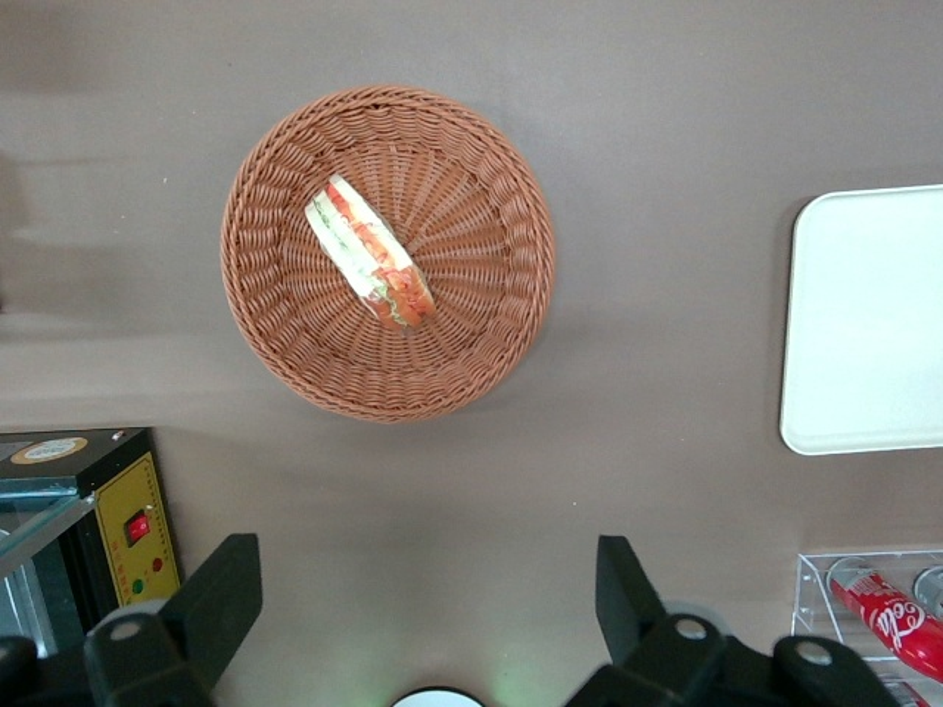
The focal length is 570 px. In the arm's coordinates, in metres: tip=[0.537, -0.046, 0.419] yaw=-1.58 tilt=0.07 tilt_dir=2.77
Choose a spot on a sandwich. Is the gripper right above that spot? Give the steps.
Sandwich: pixel (369, 252)
Where the gripper would land: (470, 319)
Error right in the image ≈ -0.077 m
Error up in the image ≈ 0.069 m
Image right, in the arm's axes = (cos(yaw), sin(yaw)) = (cos(-1.58), sin(-1.58)) = (-0.009, -1.000)
Image up, in the arm's axes = (-sin(yaw), cos(yaw)) = (1.000, -0.009)
Move = error right × image right + error up × image up = -0.077 × (-0.009, -1.000) + 0.069 × (1.000, -0.009) = (0.070, 0.076) m
Target = tip + move = (0.537, -0.046) + (0.070, 0.076) = (0.607, 0.030) m
Distance to move = √(0.070² + 0.076²) = 0.103 m
Lined up (within 0.02 m)? 0.103 ≥ 0.02, so no
